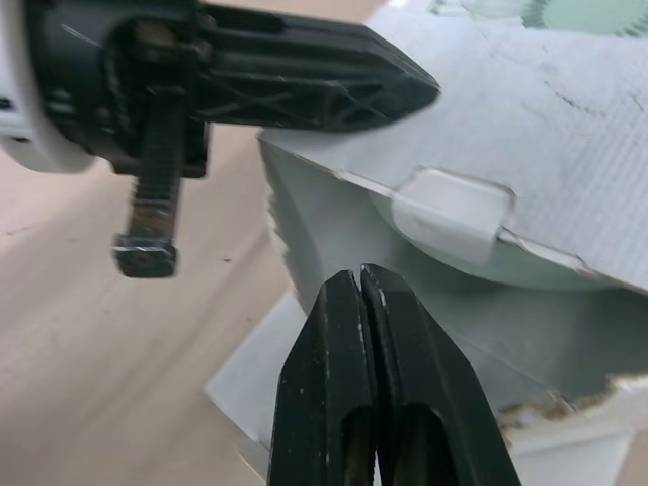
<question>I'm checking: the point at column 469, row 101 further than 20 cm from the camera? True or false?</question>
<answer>false</answer>
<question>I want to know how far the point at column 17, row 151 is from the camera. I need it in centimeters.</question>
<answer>Approximately 10.1 cm.</answer>
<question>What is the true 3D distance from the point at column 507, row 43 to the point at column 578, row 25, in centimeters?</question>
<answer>About 2.2 cm, straight-line.</answer>
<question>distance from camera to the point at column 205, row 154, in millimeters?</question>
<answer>Looks like 119 mm.</answer>
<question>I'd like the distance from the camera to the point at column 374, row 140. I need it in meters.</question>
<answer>Looks like 0.125 m.</answer>
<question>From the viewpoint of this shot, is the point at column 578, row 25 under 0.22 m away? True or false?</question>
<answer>true</answer>
